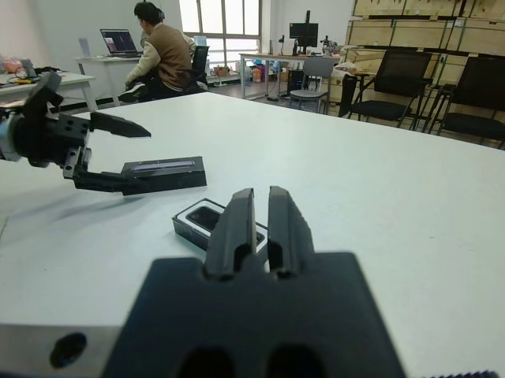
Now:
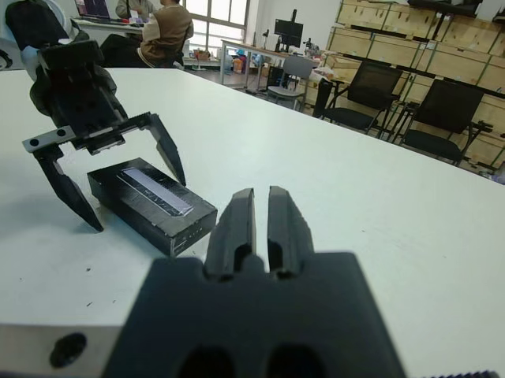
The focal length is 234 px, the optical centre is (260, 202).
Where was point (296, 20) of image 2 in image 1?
[310, 21]
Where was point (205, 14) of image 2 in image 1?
[221, 31]
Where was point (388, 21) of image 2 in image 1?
[408, 5]
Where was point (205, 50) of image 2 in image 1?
[224, 65]
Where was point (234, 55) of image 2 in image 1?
[252, 66]
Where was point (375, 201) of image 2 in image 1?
[438, 204]
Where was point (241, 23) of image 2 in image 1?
[256, 33]
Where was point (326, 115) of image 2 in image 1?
[353, 110]
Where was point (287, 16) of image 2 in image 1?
[301, 18]
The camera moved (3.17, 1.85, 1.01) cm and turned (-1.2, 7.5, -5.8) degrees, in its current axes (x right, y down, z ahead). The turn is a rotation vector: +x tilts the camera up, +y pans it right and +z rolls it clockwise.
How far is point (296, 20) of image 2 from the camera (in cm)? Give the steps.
In image 1: (310, 21)
Lens distortion: small
Corrected for the turn = (310, 21) rotated by (1.2, -7.5, 5.8) degrees = (297, 22)
Parallax in y = 22 − 20 = 2 px, too small to triangulate
Depth by eye ≈ 368.9 cm
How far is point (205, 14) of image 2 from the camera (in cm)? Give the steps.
In image 1: (221, 31)
Lens distortion: small
Corrected for the turn = (221, 31) rotated by (1.2, -7.5, 5.8) degrees = (207, 14)
Parallax in x = 207 − 205 = 2 px, too small to triangulate
Depth by eye ≈ 410.3 cm
